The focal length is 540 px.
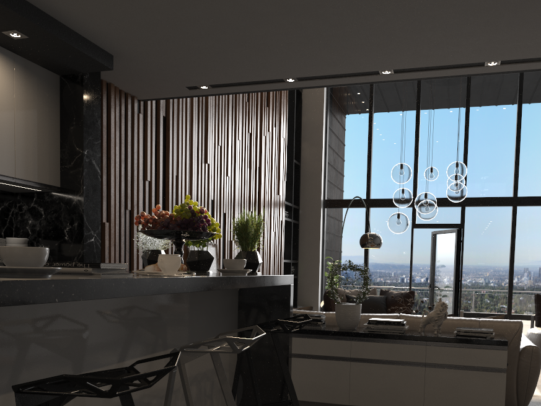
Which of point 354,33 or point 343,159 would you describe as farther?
point 343,159

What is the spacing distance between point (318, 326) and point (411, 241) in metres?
6.03

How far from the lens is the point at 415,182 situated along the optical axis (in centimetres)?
1006

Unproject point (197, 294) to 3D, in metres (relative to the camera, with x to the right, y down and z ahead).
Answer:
(-0.33, 0.41, 2.45)

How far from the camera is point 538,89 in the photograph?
9.69m

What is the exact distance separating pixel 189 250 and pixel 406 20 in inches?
129

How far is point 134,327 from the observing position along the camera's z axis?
1.96m

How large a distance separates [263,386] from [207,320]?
563 millimetres

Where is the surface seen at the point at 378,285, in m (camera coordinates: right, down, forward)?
(2.06, 1.54, 10.14)

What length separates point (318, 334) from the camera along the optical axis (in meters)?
4.21

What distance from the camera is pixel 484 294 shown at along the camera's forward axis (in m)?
9.51

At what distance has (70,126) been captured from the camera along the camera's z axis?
4.16m

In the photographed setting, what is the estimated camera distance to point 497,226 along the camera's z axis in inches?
378

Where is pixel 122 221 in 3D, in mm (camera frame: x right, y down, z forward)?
(-1264, 164, 4726)

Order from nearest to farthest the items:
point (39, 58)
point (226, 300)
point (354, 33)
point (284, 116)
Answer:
point (226, 300) < point (354, 33) < point (39, 58) < point (284, 116)

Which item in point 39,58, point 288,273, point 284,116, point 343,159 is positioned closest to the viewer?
point 39,58

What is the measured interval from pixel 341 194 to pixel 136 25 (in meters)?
7.37

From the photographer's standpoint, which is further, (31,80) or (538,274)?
(538,274)

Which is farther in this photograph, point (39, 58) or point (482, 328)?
point (482, 328)

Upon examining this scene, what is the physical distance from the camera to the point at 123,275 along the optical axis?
153 cm

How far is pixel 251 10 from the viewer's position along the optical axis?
3.35m

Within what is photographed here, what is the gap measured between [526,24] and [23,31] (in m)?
2.96

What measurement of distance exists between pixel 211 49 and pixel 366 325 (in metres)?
2.30
